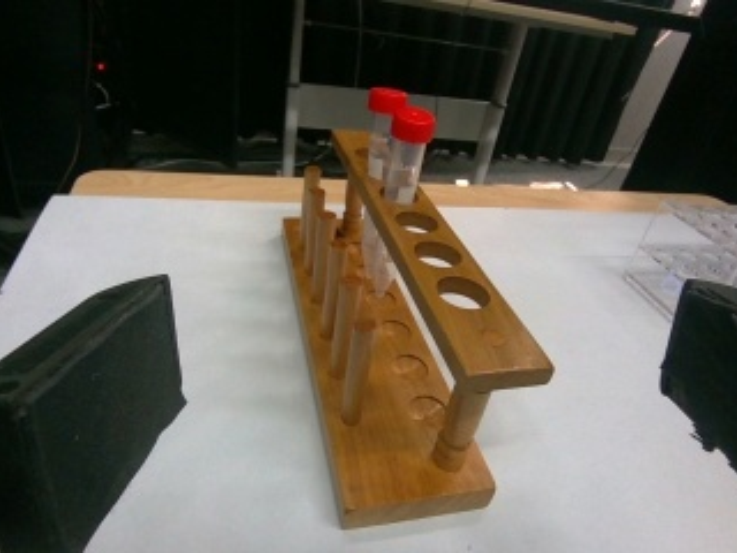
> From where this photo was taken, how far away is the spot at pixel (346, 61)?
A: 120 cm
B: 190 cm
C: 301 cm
B
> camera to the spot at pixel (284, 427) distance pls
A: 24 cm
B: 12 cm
A
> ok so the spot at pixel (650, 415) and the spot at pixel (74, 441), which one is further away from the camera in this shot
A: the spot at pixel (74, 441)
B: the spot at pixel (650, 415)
B
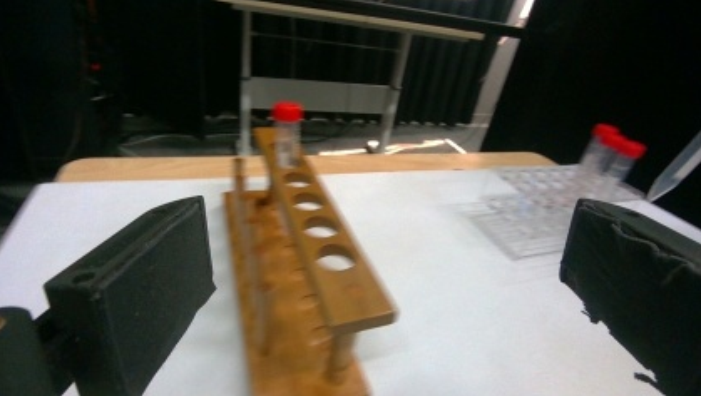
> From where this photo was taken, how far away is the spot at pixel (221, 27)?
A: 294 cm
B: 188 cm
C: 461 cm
B
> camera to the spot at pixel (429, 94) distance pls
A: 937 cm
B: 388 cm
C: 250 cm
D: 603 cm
C
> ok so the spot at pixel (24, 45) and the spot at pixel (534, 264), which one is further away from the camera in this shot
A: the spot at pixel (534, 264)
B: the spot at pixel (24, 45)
B
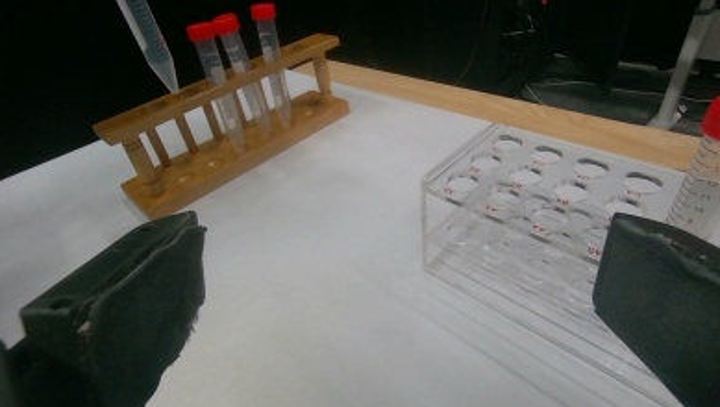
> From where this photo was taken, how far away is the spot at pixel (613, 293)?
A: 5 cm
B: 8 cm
B
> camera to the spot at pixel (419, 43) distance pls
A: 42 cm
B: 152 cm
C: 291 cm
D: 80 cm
B
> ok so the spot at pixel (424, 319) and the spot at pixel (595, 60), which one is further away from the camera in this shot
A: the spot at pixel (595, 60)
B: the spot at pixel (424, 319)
A
